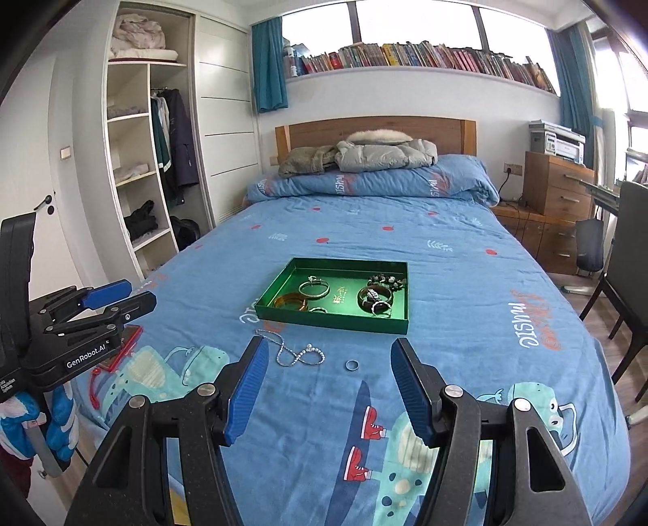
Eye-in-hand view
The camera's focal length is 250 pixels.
Q: Need to know the nearer one: the spot at [286, 390] or the spot at [353, 89].
A: The spot at [286, 390].
Q: Need to know the nearer one: the spot at [520, 219] or the spot at [453, 298].
A: The spot at [453, 298].
Q: Need to know the nearer one: the spot at [325, 334] or the spot at [458, 126].
A: The spot at [325, 334].
Q: How far away does the spot at [283, 188] sit from the point where this was shot, in centimetres?
A: ~148 cm.
Q: I'd like to know the distance between the spot at [353, 89] and the spot at [325, 334]. Give it in centimetres.
A: ~186 cm.
Q: Distance between the spot at [520, 219] and the spot at [458, 126] please
Give it in centimetres.
A: ~79 cm.
